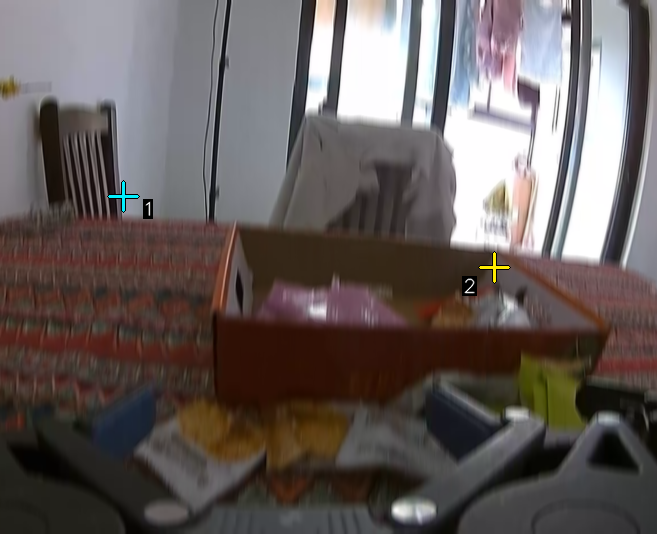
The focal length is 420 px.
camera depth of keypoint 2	49.9 cm
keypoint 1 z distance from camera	131.2 cm
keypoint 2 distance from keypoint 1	123.6 cm
